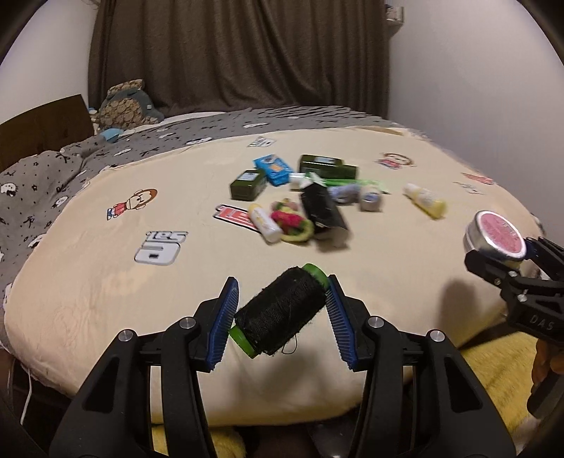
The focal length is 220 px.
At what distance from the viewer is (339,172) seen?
355 mm

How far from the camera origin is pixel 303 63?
1314mm

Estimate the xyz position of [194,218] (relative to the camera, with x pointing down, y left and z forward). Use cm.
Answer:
(-1.2, 12.3, 28.8)

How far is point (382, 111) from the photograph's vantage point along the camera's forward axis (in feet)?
5.226

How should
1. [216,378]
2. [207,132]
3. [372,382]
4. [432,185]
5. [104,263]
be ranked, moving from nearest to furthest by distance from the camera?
1. [372,382]
2. [216,378]
3. [104,263]
4. [432,185]
5. [207,132]

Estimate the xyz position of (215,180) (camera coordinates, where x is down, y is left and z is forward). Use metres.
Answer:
(-0.087, 0.126, 0.386)

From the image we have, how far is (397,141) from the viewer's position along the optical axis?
58.3 cm

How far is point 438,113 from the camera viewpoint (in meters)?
1.137

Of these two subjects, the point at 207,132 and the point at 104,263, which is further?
the point at 207,132

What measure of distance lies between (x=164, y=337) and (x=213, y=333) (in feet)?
0.062

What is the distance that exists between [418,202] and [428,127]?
155.0 cm

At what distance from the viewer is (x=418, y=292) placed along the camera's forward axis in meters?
0.182

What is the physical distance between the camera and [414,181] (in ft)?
1.199

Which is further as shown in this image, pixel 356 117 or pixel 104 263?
pixel 356 117

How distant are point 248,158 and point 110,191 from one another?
1.182 ft

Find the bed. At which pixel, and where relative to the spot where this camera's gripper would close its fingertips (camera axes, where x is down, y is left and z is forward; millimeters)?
(106,282), offset (33, 215, 63)

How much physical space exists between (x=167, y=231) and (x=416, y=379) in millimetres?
298

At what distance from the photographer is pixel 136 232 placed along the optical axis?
0.270m

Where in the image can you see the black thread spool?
(280, 314)
